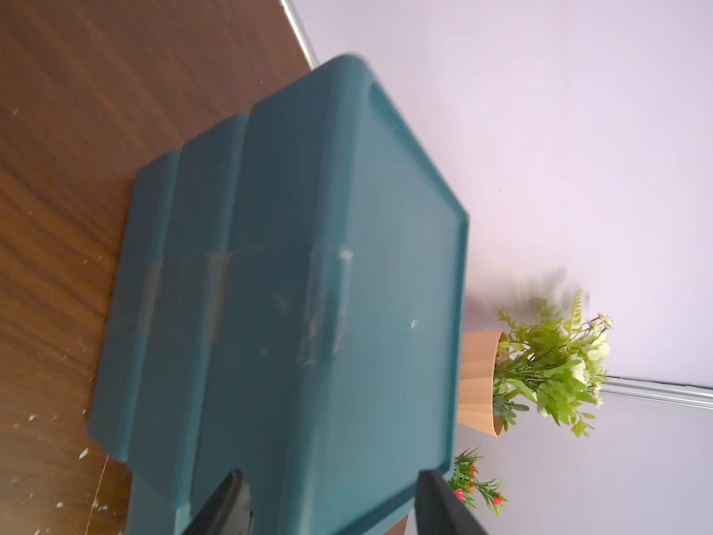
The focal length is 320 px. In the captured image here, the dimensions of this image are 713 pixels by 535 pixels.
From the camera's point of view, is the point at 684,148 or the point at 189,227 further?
the point at 684,148

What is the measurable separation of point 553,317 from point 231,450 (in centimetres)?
70.2

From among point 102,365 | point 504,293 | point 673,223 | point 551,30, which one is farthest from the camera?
point 504,293

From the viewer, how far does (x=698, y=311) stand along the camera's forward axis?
56.1 centimetres

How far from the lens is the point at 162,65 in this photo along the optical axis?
295 mm

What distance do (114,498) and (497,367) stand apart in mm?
619

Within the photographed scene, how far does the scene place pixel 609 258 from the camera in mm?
547

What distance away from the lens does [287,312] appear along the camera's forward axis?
0.428ft

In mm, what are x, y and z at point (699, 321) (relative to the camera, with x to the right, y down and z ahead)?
(568, 86, 575)

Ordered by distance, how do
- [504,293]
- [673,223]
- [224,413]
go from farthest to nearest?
[504,293] → [673,223] → [224,413]

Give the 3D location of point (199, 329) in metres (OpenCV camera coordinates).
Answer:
(-0.083, 0.031, 0.161)

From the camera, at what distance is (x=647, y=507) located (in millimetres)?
607

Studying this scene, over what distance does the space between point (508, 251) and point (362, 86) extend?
0.534 meters

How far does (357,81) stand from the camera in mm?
146

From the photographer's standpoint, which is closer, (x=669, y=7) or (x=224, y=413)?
(x=224, y=413)

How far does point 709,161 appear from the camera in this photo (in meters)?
0.419

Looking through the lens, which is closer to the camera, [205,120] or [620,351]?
[205,120]

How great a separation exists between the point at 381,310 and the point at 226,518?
112 mm

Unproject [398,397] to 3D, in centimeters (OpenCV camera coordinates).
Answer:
(2.3, 7.0, 18.1)

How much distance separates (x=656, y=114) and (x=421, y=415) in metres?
0.433

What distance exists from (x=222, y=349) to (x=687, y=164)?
1.832 ft

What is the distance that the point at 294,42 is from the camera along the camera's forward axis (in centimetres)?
45.2

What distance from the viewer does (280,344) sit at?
0.130 m
